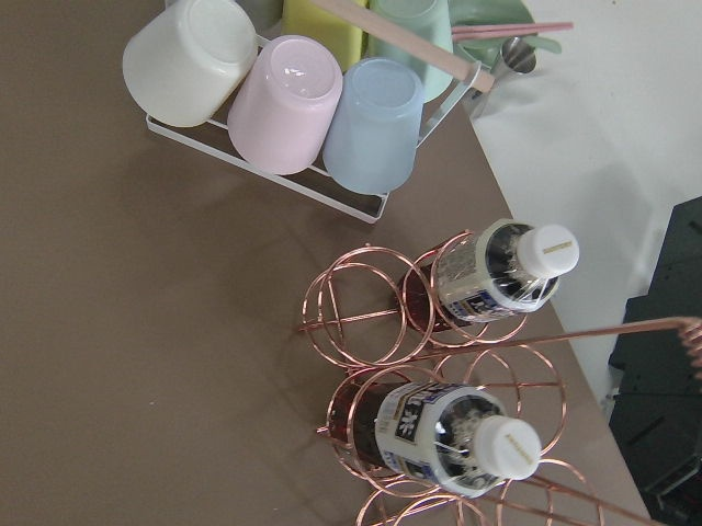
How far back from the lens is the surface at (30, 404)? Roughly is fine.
Estimated at 397 mm.
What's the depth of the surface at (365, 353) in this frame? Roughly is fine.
492 mm from the camera.
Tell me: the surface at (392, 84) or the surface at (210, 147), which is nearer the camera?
The closer one is the surface at (392, 84).
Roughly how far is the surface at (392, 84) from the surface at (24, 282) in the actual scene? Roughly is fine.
The distance is about 330 mm.
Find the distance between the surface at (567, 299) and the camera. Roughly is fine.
Estimated at 708 mm.
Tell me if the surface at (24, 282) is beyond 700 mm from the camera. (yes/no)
no
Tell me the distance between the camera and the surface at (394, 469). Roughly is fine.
It's 350 mm away.
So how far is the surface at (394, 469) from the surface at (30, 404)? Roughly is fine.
About 286 mm.
